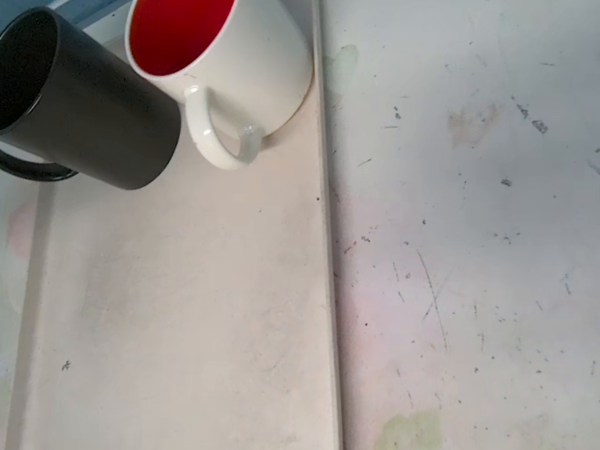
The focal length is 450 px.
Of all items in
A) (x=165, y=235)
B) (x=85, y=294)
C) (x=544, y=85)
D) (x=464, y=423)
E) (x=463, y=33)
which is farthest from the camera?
(x=85, y=294)

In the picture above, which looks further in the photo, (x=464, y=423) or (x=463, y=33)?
(x=463, y=33)

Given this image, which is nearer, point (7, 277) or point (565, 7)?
point (565, 7)

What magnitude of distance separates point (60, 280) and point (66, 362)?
64mm

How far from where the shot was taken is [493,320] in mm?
214

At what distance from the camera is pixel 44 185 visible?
1.383ft

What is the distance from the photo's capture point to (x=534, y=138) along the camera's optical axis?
226mm

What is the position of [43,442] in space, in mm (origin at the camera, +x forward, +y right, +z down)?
(348, -184, 149)

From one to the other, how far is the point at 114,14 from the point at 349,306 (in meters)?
0.365

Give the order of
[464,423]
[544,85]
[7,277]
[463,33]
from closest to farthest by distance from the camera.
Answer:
1. [464,423]
2. [544,85]
3. [463,33]
4. [7,277]

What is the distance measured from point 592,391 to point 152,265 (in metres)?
0.279

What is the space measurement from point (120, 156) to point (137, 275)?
0.079 metres

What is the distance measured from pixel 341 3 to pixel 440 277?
19.3 cm

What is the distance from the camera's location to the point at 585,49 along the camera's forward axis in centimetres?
22.5

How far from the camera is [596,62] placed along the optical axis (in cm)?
22.0

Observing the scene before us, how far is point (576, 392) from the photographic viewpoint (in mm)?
189

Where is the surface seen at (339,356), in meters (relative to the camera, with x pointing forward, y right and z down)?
(0.249, 0.023, 0.069)

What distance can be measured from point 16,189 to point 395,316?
0.392 meters

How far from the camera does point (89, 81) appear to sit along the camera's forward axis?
0.966ft

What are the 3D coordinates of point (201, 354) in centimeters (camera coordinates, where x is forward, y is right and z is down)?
(29.5, -6.0, 7.8)

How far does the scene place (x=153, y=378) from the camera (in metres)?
0.310

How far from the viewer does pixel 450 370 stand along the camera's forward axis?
21.8cm

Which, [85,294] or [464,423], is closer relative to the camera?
[464,423]
